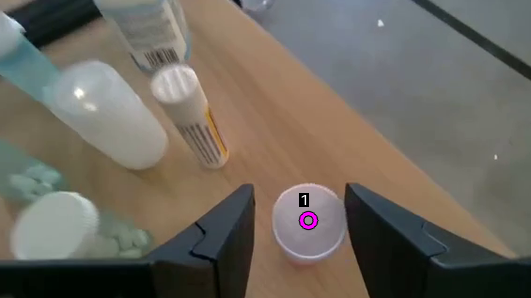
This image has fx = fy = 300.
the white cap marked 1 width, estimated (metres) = 0.025
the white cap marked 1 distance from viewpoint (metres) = 0.104
